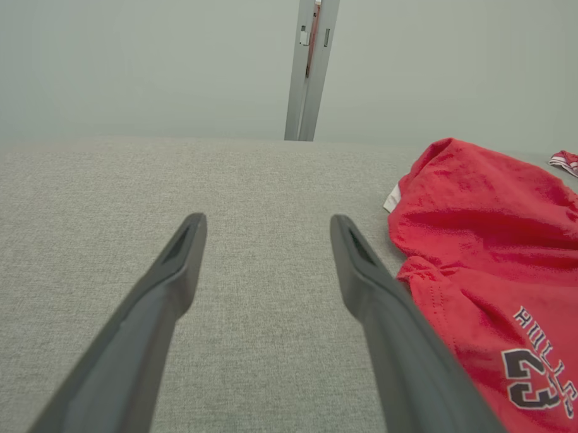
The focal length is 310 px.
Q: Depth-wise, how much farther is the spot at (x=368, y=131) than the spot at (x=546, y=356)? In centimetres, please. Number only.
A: 60.9
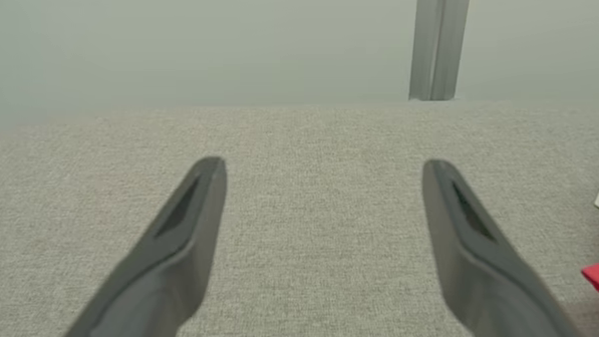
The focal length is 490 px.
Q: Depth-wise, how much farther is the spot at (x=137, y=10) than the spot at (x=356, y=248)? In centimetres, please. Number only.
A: 43.6
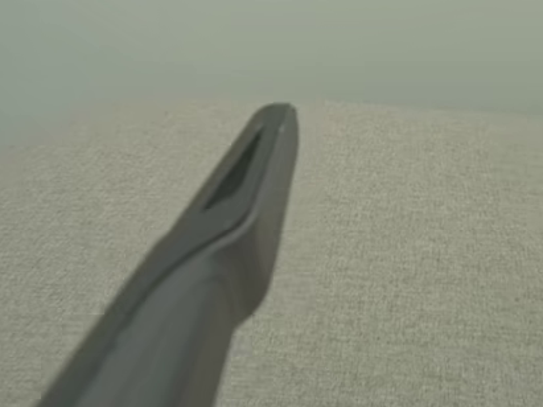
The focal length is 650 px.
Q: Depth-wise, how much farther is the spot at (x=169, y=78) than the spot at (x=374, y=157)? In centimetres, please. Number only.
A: 44.7
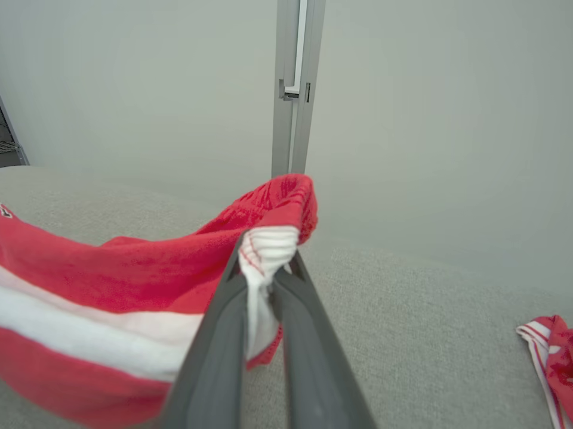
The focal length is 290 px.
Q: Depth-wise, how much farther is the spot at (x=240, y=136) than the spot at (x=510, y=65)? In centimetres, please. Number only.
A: 20.1
